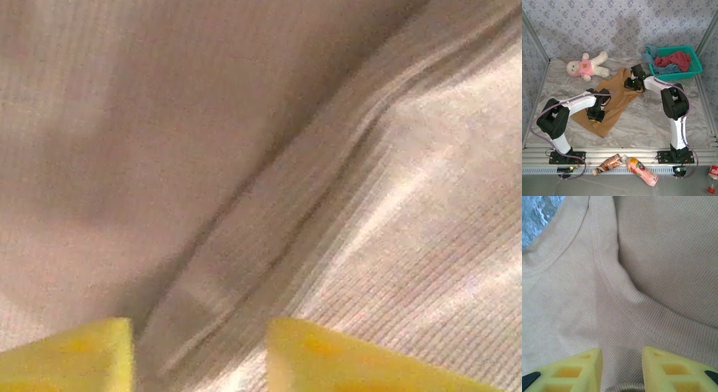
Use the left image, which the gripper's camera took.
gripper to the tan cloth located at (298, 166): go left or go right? right
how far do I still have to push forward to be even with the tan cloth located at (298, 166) about 0.8 inches
